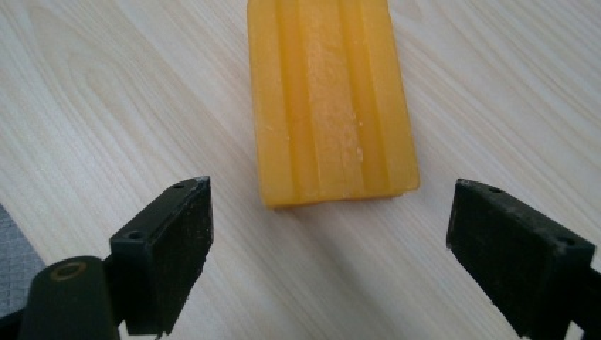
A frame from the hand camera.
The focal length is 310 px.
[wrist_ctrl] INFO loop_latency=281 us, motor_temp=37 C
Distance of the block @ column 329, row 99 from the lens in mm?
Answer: about 140 millimeters
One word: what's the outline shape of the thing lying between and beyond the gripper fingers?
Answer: Rectangular
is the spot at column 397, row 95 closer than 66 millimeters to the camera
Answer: no
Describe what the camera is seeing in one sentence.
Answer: An orange-yellow ridged block sits on a pale wood-grain surface, with two black gripper fingers in the foreground and a bit of grey at the lower left edge.
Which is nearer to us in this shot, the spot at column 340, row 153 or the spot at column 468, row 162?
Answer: the spot at column 340, row 153
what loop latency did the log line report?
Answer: 281 us
